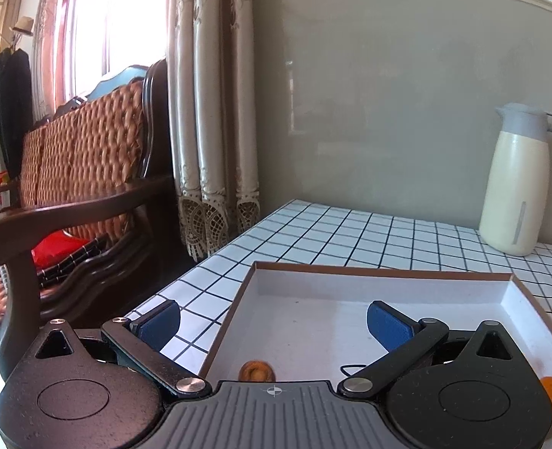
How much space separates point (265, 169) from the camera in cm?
70.5

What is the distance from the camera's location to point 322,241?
1.535ft

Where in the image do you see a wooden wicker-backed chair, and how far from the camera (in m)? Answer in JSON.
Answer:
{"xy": [84, 169], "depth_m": 0.808}

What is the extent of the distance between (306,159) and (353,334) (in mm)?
466

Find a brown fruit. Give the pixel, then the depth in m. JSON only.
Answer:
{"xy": [257, 371], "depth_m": 0.194}

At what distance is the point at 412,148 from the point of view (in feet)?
1.748

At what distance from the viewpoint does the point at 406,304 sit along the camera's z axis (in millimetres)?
297

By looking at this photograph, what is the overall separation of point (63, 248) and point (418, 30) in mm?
1096

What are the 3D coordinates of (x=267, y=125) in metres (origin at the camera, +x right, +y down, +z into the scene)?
(-0.020, -0.239, 0.665)

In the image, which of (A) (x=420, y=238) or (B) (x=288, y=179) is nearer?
(A) (x=420, y=238)

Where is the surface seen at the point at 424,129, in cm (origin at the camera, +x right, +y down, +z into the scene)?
(30.4, -19.6, 50.9)

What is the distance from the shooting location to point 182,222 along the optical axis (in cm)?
69.7

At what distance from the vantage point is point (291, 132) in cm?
64.5

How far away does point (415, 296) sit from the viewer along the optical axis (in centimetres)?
29.4

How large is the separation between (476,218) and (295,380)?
0.525 m

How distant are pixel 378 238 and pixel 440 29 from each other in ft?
1.520

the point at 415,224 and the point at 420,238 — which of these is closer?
the point at 420,238

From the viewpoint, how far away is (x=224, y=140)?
24.31 inches

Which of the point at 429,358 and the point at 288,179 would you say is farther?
the point at 288,179
